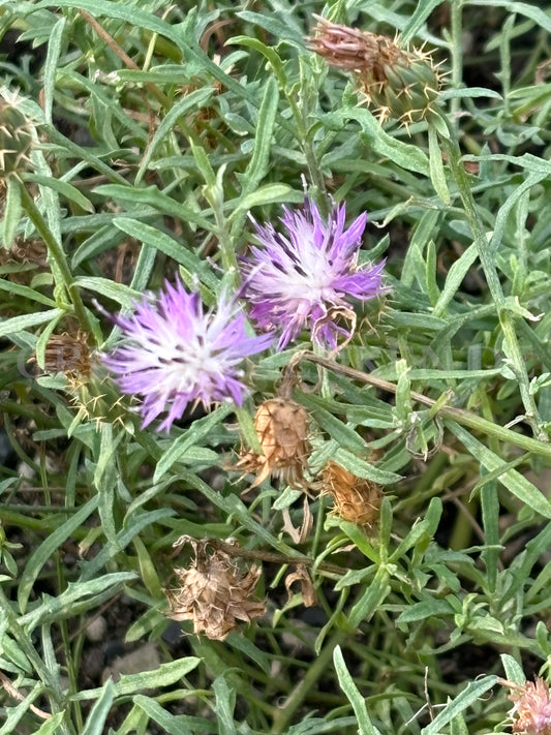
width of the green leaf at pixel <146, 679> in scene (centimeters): 0.4
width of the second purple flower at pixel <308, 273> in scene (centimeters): 2.7
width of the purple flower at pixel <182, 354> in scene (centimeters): 2.5
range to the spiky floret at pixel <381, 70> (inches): 9.7
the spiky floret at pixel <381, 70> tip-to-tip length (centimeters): 2.5
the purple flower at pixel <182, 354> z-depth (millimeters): 221
